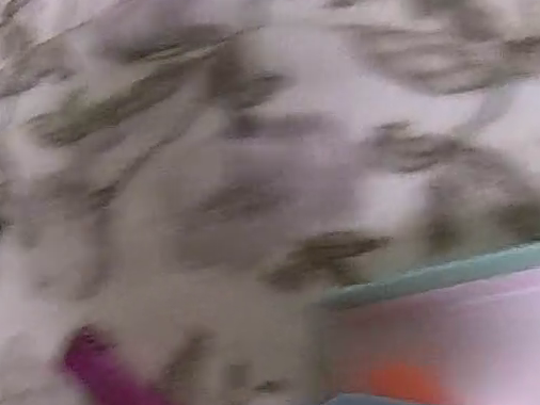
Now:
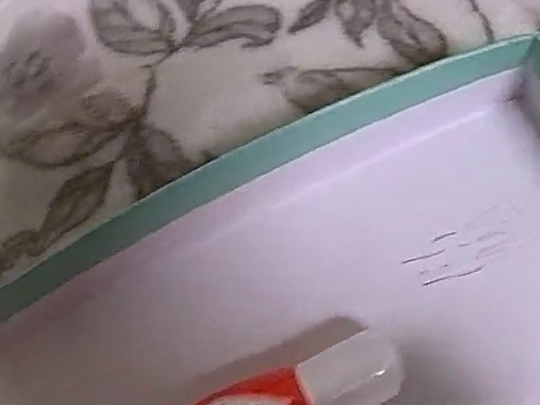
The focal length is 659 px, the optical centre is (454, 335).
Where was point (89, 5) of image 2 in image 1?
out of view
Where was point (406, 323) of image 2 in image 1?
out of view
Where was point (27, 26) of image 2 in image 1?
out of view
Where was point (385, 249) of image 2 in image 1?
out of view
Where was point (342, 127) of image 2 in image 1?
out of view
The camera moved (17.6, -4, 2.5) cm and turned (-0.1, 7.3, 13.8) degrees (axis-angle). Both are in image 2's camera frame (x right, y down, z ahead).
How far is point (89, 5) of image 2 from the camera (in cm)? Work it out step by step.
In image 1: out of view, so can't triangulate
Depth by eye: about 19.5 cm
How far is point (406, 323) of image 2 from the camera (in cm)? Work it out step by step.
In image 1: out of view, so can't triangulate
Depth by eye: about 17.6 cm
